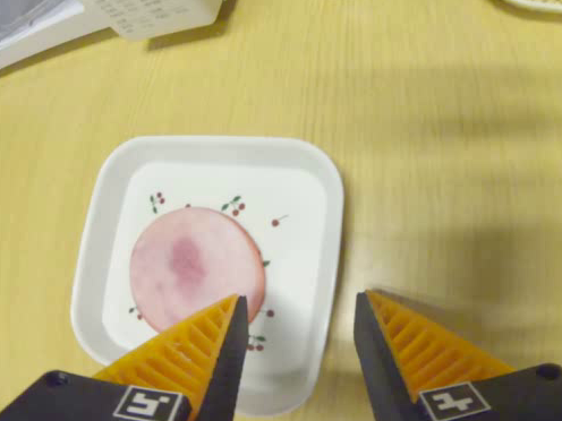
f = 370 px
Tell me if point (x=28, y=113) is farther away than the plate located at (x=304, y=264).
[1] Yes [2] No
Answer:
1
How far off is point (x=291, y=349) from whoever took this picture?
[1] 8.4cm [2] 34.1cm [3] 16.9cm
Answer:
3
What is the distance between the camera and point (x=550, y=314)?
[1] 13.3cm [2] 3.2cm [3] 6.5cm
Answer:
1
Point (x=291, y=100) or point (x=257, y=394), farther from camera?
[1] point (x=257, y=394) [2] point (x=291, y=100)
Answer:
2
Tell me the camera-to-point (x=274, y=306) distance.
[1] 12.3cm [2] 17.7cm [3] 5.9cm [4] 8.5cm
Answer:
2
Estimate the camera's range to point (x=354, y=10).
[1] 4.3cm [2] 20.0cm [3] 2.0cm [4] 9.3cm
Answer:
2
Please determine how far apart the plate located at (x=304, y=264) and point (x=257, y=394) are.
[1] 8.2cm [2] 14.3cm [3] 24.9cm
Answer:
1
